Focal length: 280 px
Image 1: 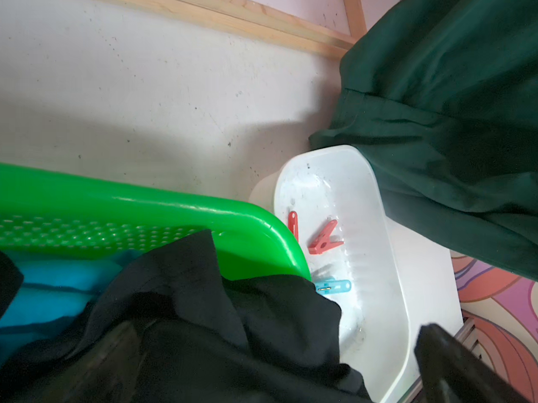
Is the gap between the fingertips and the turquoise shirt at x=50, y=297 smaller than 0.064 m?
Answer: no
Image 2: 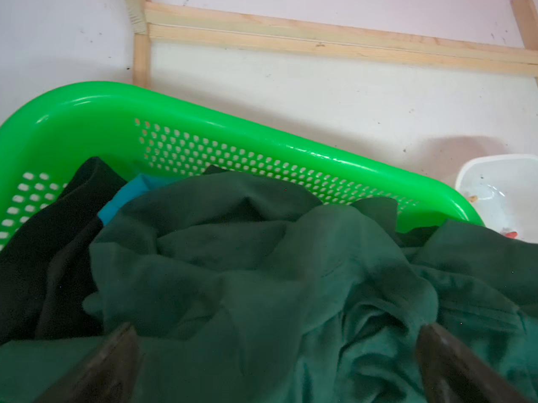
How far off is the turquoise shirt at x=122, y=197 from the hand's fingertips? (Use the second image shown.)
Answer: 0.162 m
